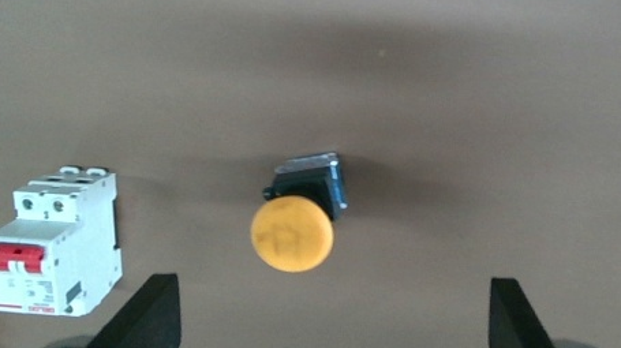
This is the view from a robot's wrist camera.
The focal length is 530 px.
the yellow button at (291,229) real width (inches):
1.5
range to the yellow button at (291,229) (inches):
9.8
